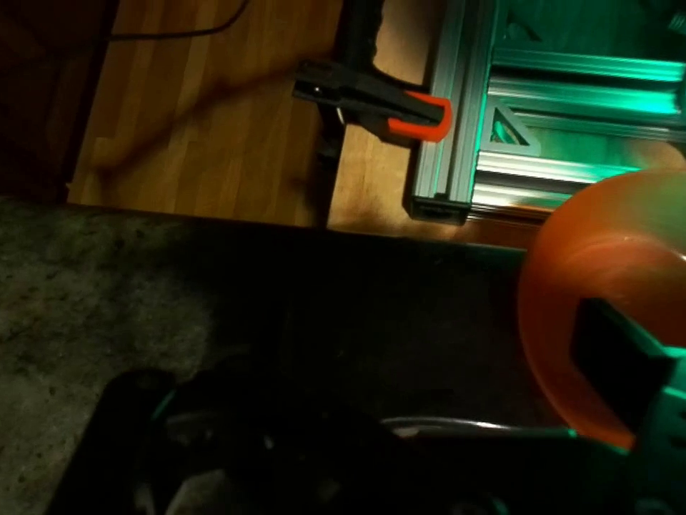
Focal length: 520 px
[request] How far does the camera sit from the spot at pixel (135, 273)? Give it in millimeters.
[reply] about 287 millimeters
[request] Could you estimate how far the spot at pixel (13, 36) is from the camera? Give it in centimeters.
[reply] about 109.2 centimeters
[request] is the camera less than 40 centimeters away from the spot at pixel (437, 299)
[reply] yes
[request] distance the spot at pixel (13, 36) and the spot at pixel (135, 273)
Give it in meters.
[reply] about 1.099 meters
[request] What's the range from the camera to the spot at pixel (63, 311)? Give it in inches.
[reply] about 11.3 inches
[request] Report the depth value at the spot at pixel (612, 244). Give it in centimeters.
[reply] about 24.4 centimeters
